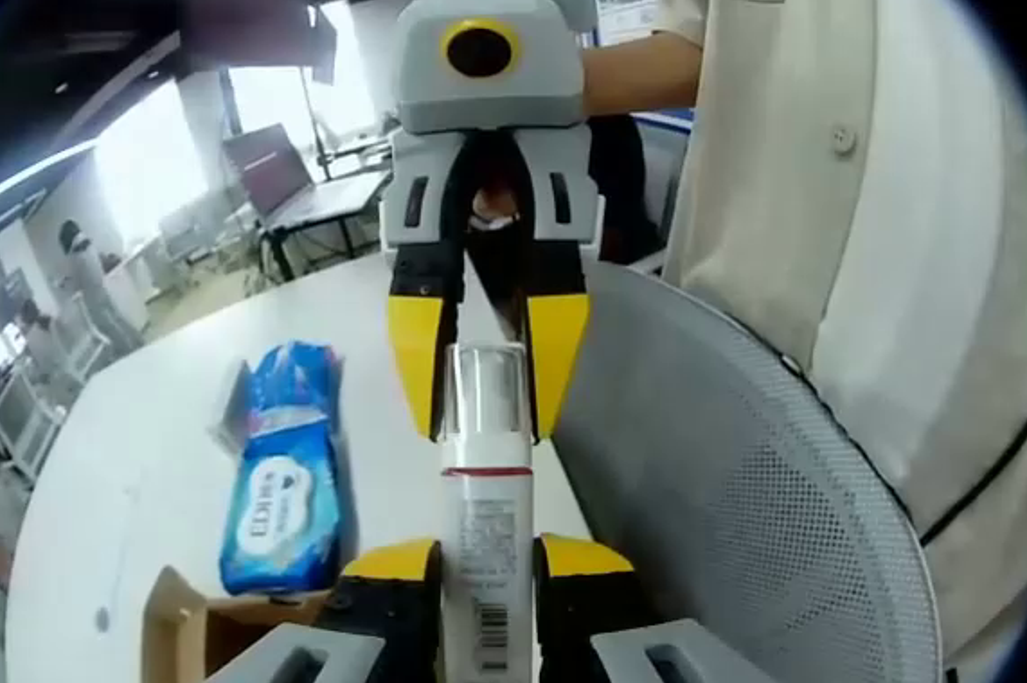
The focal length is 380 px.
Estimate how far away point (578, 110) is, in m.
0.127
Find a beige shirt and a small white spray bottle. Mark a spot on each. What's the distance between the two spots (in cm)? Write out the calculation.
Beige shirt: at (795, 239), depth ≈ 14.8 cm
Small white spray bottle: at (488, 534), depth ≈ 10.2 cm
Difference in the image plane ≈ 20.5 cm
Depth difference = 14.8 − 10.2 = 4.6 cm
Total distance = √(difference in the image plane² + depth difference²) = √(20.5² + 4.6²) = 21.0 cm
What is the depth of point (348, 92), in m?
3.083
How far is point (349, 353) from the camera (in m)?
0.497
